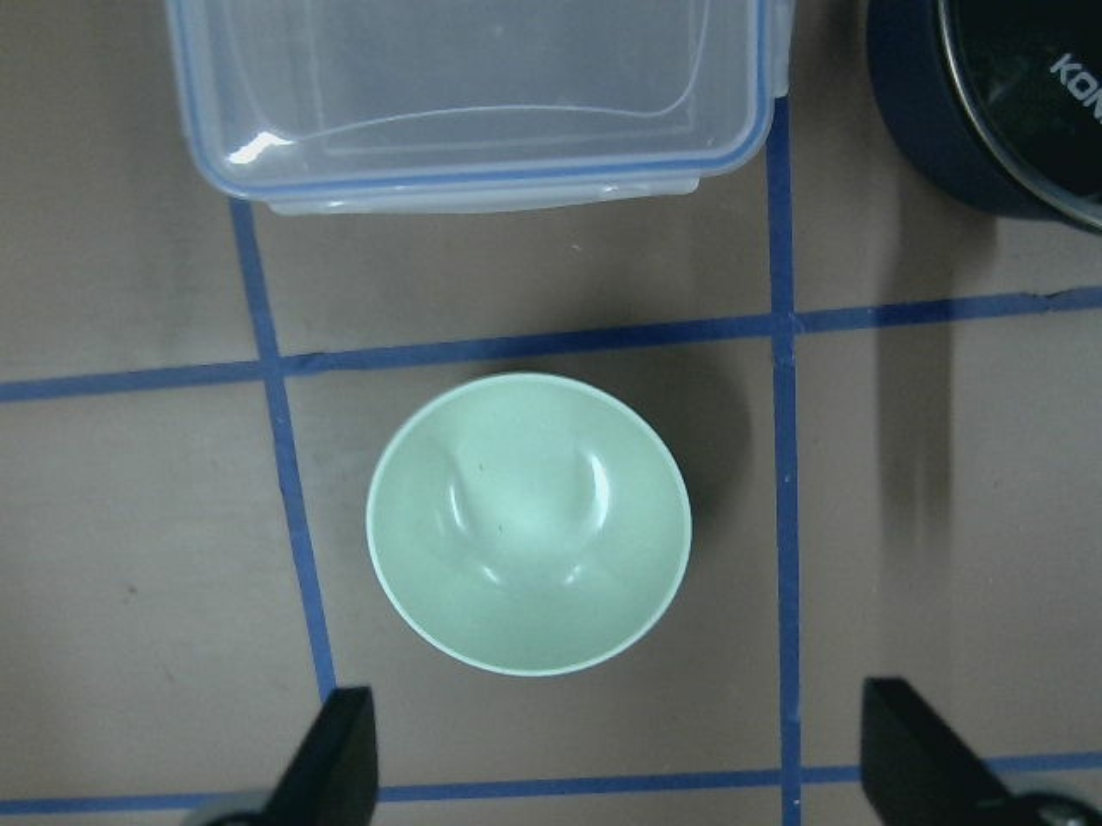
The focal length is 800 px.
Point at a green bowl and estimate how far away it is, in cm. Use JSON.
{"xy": [529, 523], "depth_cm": 38.1}
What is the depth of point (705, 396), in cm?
36.8
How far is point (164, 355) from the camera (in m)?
0.376
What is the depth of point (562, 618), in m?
0.367
